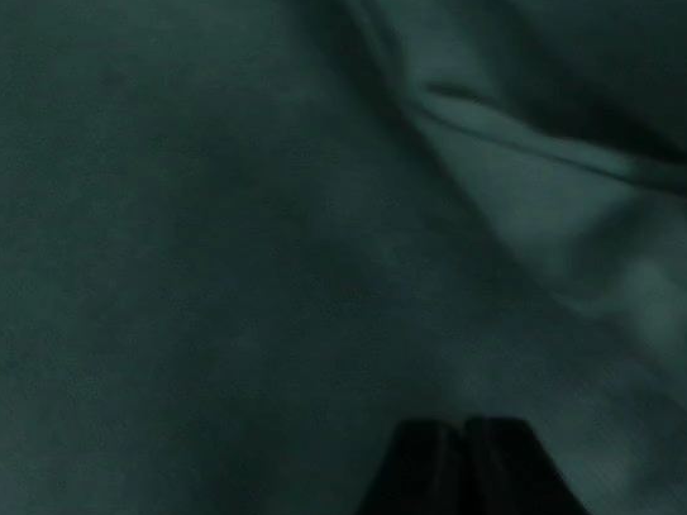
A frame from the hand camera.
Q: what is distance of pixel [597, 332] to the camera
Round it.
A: 5in.
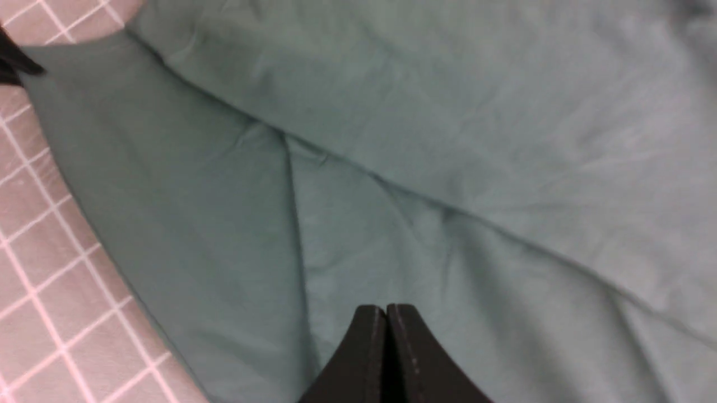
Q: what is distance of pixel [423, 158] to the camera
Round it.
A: 14in.
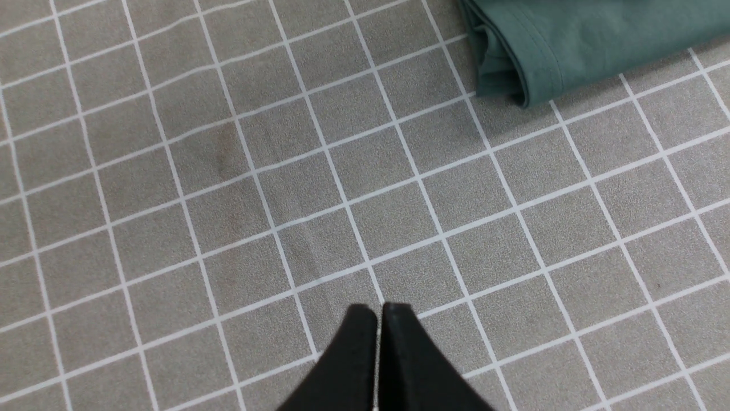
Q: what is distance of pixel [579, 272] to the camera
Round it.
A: 12in.
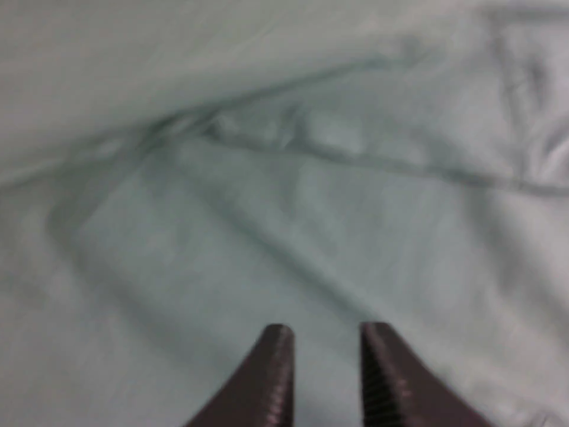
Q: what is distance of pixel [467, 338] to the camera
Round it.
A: 10in.
